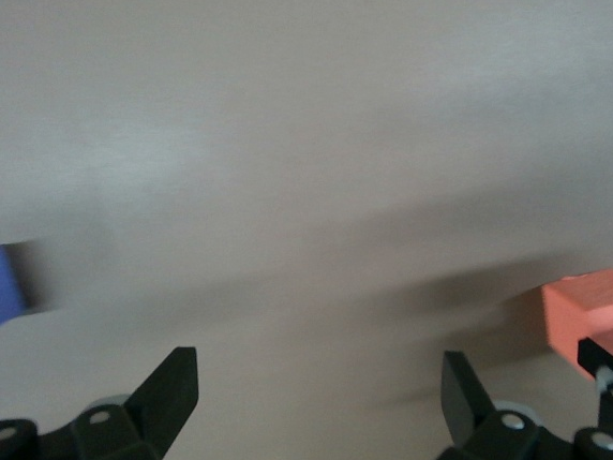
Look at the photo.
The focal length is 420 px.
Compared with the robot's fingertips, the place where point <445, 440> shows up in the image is lower.
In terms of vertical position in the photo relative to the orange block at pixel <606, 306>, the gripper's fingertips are further down.
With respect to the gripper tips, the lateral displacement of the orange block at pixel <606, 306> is 7.9 inches to the right.
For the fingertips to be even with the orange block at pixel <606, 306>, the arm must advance 5.5 inches.
